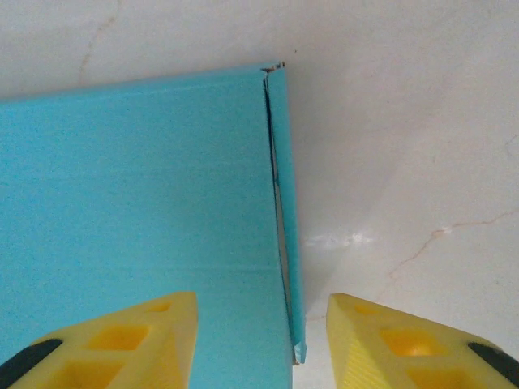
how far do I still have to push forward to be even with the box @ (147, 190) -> 50 millimetres or so.
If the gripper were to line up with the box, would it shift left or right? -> Left, I think.
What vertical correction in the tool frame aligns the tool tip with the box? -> A correction of 14 millimetres up.
